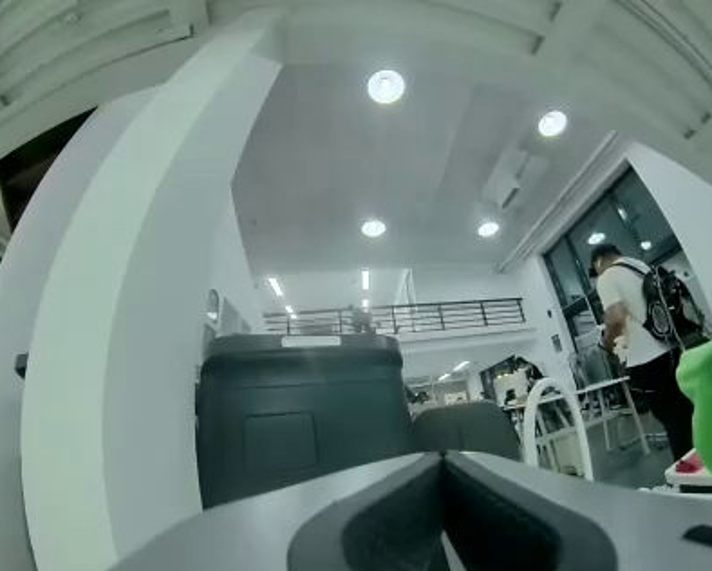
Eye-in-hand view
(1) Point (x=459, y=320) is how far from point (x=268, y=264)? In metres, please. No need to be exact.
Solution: Straight line: 4.62 metres.
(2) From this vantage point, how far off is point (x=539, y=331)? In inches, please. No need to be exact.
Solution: Approximately 218 inches.
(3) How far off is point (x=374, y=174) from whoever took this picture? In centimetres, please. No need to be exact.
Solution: 475 centimetres, roughly.
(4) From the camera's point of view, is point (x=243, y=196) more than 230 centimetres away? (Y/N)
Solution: Y
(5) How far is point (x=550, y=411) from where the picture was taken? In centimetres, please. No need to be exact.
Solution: Estimated at 172 centimetres.
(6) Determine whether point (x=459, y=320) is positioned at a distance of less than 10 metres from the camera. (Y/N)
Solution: Y
